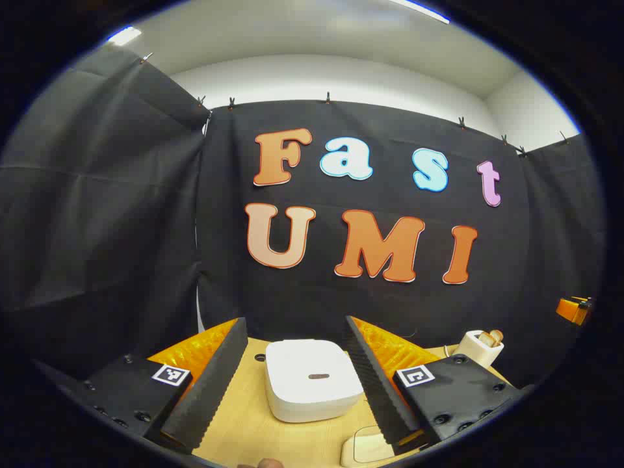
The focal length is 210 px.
Estimate how far from the lens the surface at column 174, row 117 is. 66.2 centimetres
How far do you reckon the surface at column 174, row 117 is from the surface at column 294, row 246? 90.3 centimetres
Which is further into the scene, the surface at column 150, row 171 or the surface at column 385, row 159? The surface at column 385, row 159
